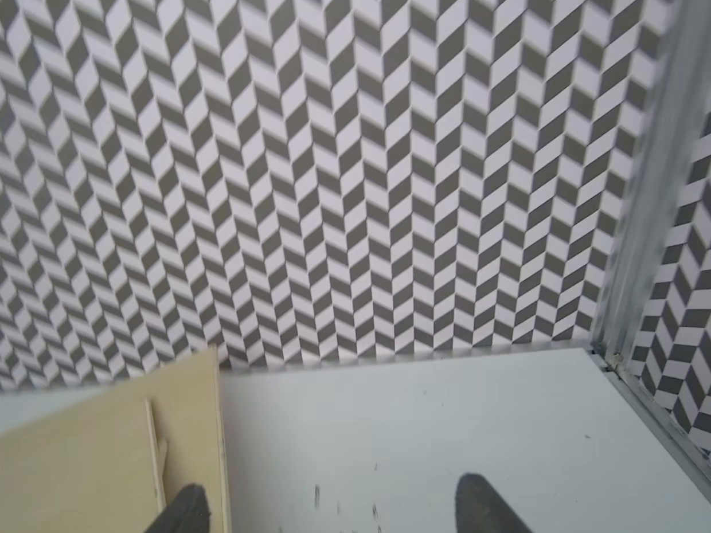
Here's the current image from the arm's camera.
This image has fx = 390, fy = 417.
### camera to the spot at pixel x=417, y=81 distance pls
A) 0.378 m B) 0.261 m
A

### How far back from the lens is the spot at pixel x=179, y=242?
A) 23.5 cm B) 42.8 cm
B

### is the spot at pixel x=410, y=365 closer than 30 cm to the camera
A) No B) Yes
A

